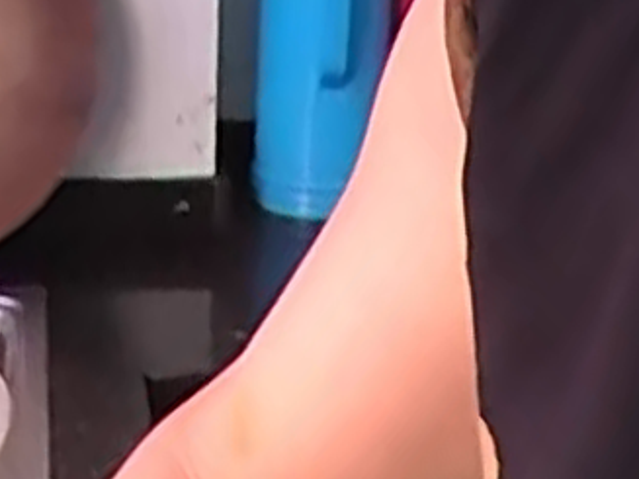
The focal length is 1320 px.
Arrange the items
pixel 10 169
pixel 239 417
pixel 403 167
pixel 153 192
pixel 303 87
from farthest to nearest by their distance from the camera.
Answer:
pixel 10 169 > pixel 303 87 > pixel 153 192 > pixel 239 417 > pixel 403 167

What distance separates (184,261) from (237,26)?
8.17 inches

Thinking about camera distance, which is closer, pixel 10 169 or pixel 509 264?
pixel 509 264

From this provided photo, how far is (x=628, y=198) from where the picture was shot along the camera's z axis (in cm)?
23.4

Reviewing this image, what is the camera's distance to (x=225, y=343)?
4.145ft

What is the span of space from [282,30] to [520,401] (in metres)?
0.95

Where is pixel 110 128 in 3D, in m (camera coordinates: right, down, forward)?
(-0.163, -0.087, 1.040)

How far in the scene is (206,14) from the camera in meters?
1.10

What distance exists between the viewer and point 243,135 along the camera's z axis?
1.20 m

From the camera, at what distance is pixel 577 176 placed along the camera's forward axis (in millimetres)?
250

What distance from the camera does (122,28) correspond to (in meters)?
1.05

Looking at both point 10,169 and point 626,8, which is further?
point 10,169

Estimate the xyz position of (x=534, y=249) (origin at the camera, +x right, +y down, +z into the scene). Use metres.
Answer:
(0.043, 0.002, 0.260)

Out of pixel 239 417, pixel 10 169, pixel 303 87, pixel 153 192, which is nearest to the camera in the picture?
pixel 239 417

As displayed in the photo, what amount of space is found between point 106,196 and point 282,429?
2.275 feet

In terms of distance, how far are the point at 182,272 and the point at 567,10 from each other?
0.91 m

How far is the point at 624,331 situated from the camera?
0.741 ft

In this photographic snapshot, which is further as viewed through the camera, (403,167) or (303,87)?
(303,87)

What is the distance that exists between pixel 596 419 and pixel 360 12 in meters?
0.97

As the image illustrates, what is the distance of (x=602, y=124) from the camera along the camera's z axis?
0.25 m

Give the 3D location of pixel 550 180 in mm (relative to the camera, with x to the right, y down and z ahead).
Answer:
(45, -11, 256)

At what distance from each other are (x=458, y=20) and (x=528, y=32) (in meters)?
0.03

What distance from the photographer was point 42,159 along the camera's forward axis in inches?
52.91
